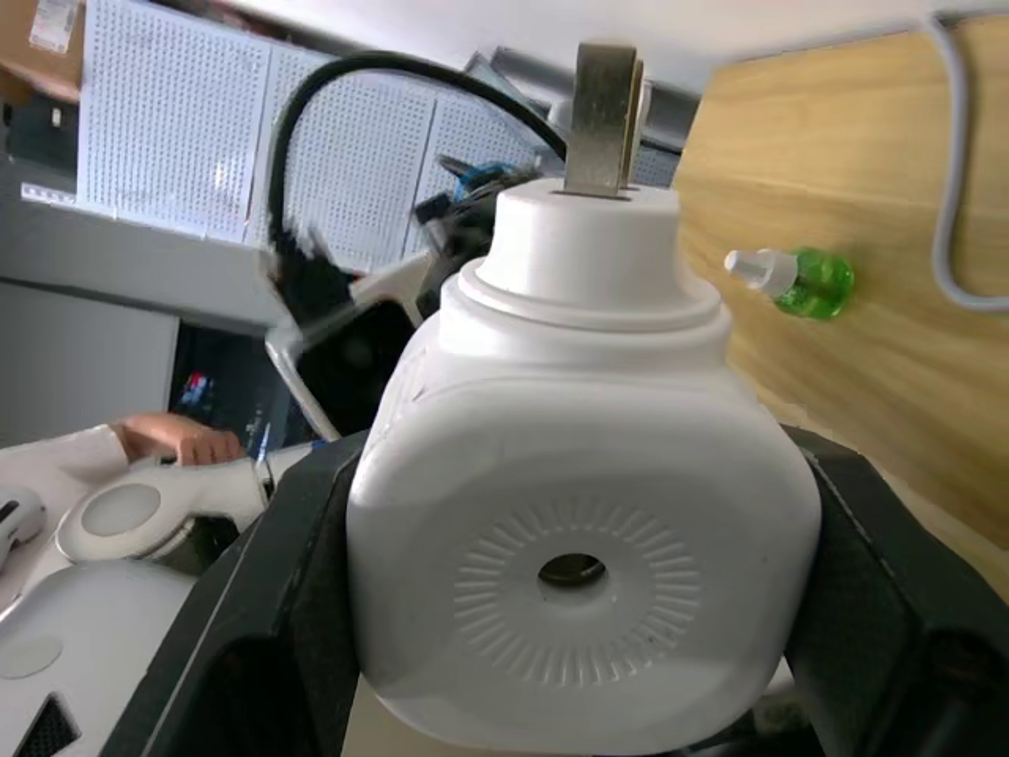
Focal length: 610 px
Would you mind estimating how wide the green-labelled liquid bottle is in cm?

3.9 centimeters

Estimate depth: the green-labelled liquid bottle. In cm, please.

38.6 centimeters

